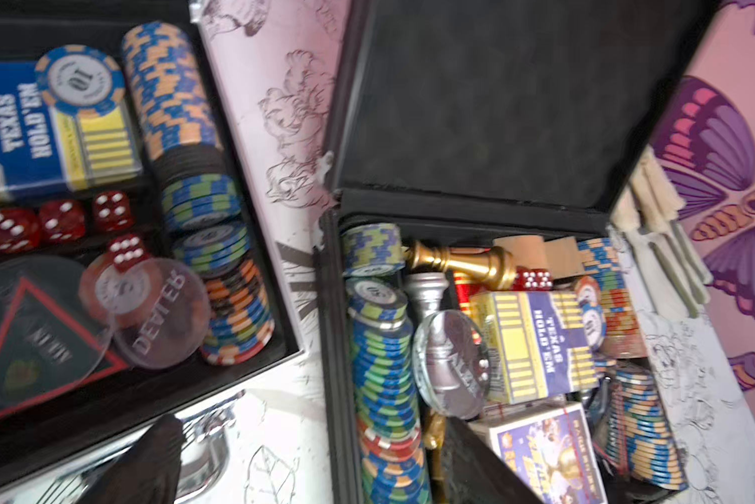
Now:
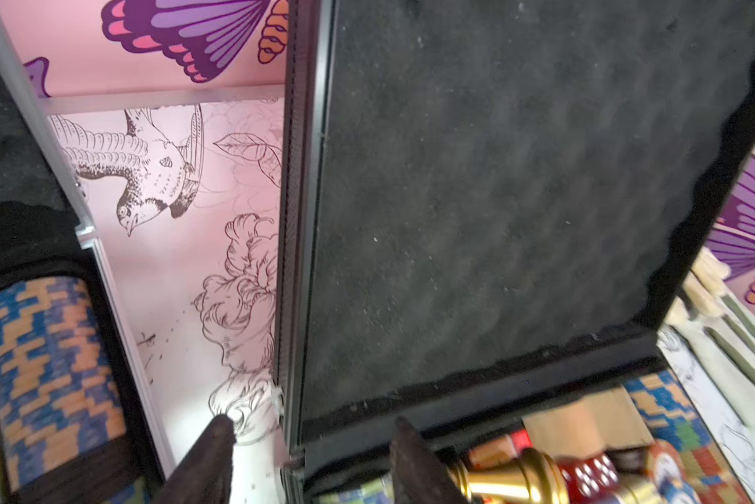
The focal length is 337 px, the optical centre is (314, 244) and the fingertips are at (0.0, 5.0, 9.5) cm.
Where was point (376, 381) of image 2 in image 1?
[395, 172]
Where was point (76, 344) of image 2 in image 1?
[194, 78]
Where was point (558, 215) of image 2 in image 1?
[539, 76]
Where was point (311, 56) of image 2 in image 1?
out of view
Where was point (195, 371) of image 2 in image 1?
[258, 149]
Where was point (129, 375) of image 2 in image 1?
[223, 115]
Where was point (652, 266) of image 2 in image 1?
[611, 160]
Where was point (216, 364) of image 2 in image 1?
[273, 150]
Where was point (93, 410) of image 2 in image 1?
[207, 122]
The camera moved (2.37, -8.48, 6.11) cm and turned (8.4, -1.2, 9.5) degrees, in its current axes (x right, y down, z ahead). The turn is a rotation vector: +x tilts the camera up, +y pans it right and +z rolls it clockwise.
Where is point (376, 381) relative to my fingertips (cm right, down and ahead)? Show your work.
Same point in image 1: (395, 172)
Lens distortion: small, but non-square pixels can throw off triangulation
Depth: about 16.2 cm
Right of the camera: about 3.0 cm
Down from the camera: about 6.2 cm
From the fingertips = (right, down, depth) - fingertips = (3.0, 6.2, 16.2) - (0.0, 5.0, 9.5) = (3.0, 1.2, 6.7) cm
Between the fingers? no
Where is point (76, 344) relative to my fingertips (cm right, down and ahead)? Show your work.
Same point in image 1: (194, 78)
Lens distortion: small, but non-square pixels can throw off triangulation
Depth: about 13.9 cm
Right of the camera: about -9.8 cm
Down from the camera: about 3.9 cm
From the fingertips = (right, down, depth) - fingertips = (-9.8, 3.9, 13.9) - (0.0, 5.0, 9.5) = (-9.8, -1.1, 4.4) cm
Between the fingers? no
